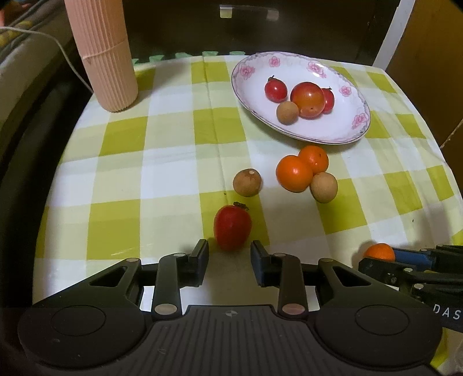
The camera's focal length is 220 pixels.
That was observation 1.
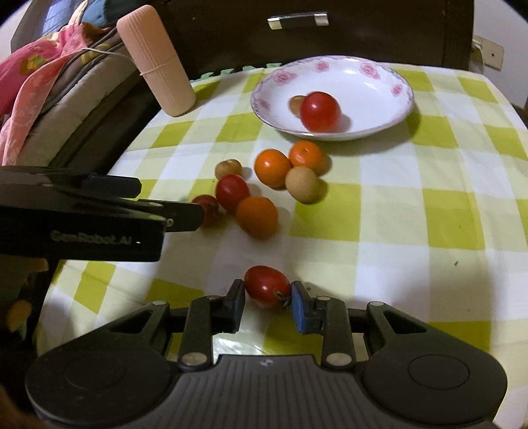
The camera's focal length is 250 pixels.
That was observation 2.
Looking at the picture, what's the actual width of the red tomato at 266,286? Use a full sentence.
Width-wise, the red tomato at 266,286 comes in at 29 mm.
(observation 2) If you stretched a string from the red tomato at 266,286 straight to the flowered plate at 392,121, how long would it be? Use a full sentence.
As the crow flies, the red tomato at 266,286 to the flowered plate at 392,121 is 175 mm.
